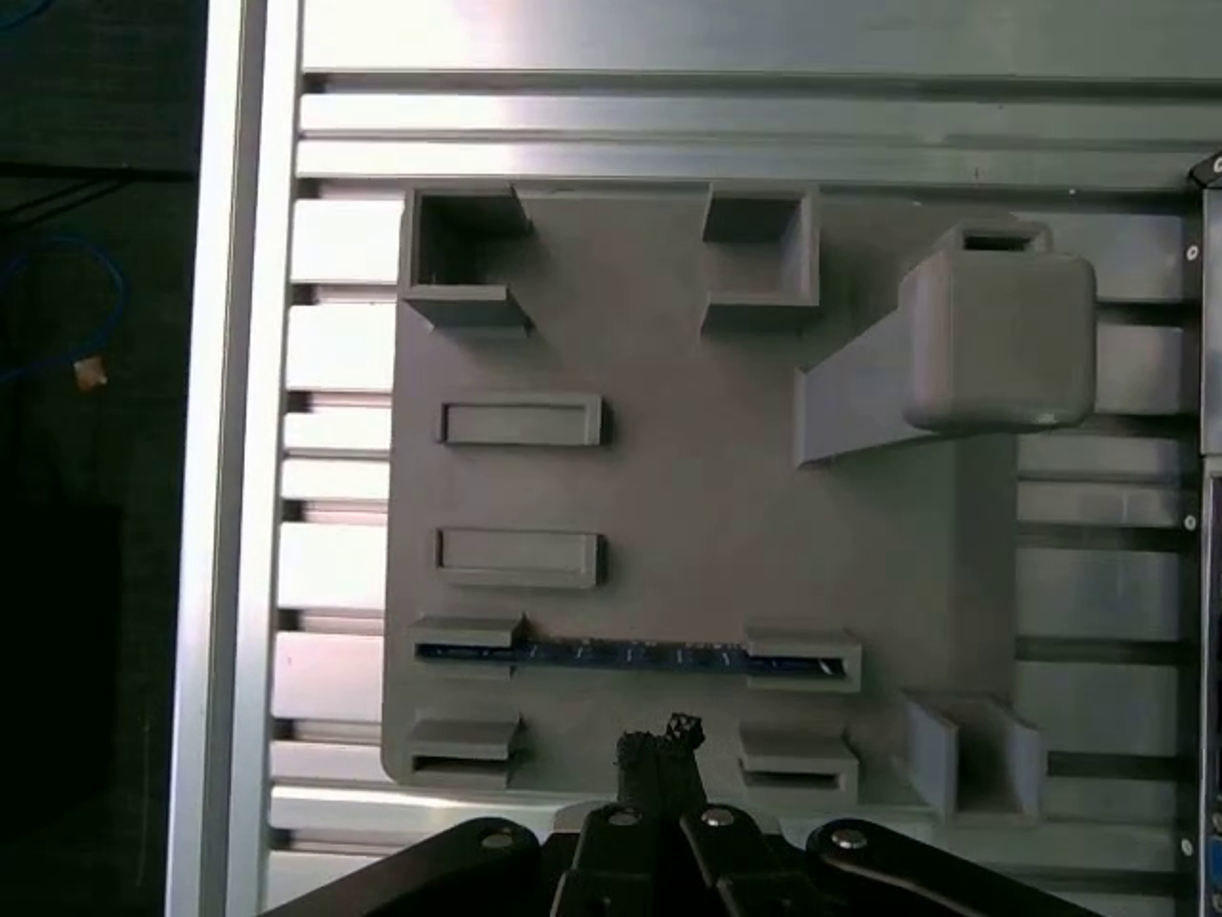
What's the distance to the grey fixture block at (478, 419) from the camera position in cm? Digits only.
25.7
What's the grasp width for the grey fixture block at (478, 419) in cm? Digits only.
1.7
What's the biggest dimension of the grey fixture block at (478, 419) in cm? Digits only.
5.6
